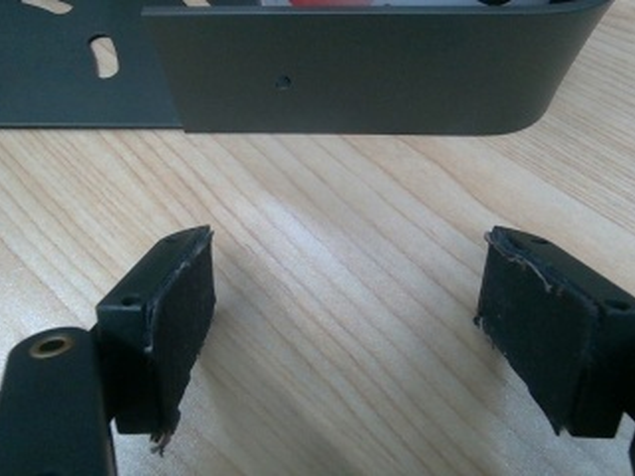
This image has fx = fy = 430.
Input: Tell me if the table near 332,199 is beyond 17 cm from the camera. True or false?
Output: false
Input: Tell me if the spot at pixel 177,213 is beyond 6 cm from the camera. True or false?
Output: true
Input: Tell me if the spot at pixel 260,266 is beyond 20 cm from the camera. True or false?
Output: false
Input: Tell me if the spot at pixel 247,328 is beyond 4.6 cm from the camera. True or false?
Output: true
Input: Tell me if the spot at pixel 197,294 is beyond 5.7 cm from the camera. True or false?
Output: true
Input: Tell me if the spot at pixel 153,219 is beyond 20 cm from the camera. True or false?
Output: false
Input: What's the 3D distance the table near 332,199 to the spot at pixel 260,266?
Output: 3 cm
Input: For this image, determine the depth of the spot at pixel 18,139.
Output: 13 cm
